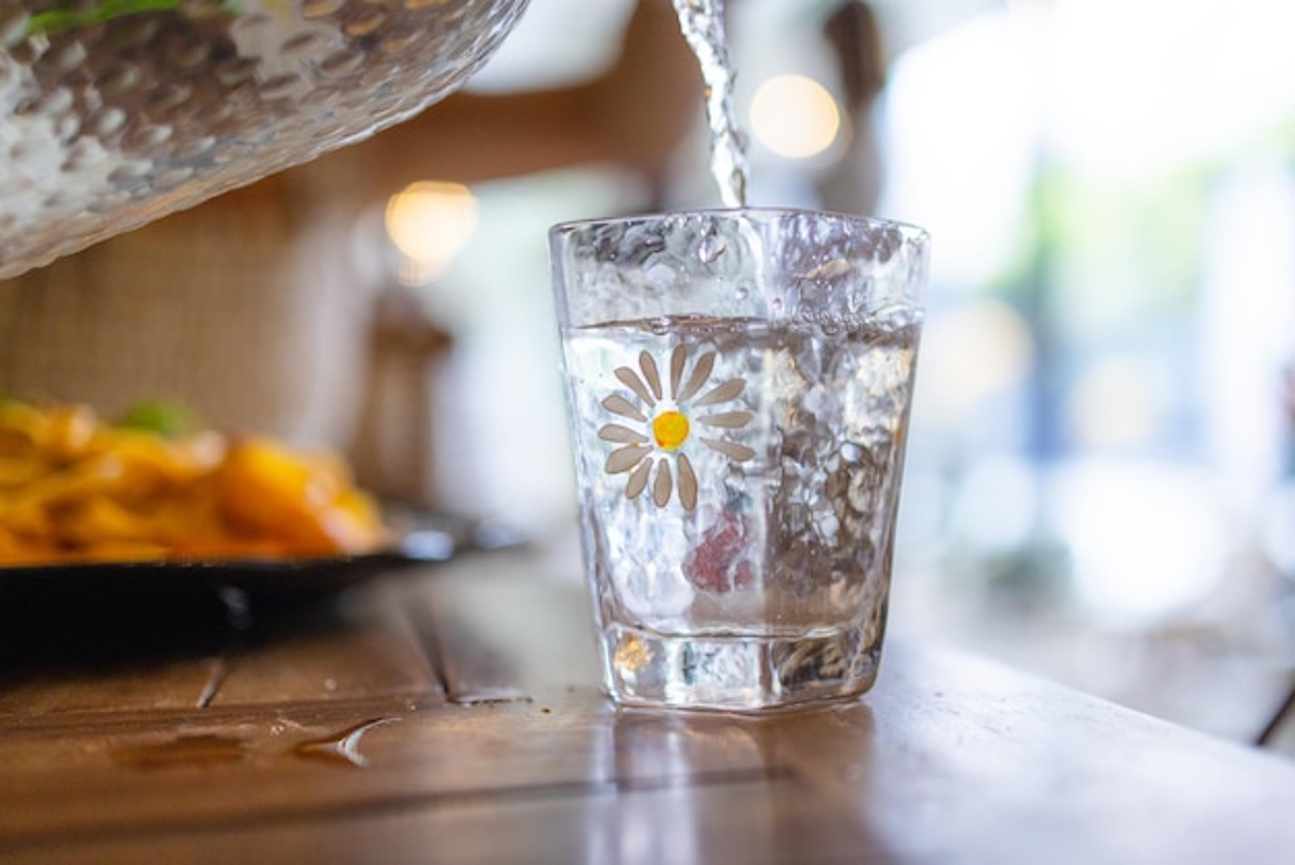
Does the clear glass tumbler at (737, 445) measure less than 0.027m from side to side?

no

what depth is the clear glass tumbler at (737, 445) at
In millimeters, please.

387mm

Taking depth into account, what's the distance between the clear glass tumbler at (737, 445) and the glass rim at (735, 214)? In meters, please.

0.045m

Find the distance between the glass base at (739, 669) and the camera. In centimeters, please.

38.7cm

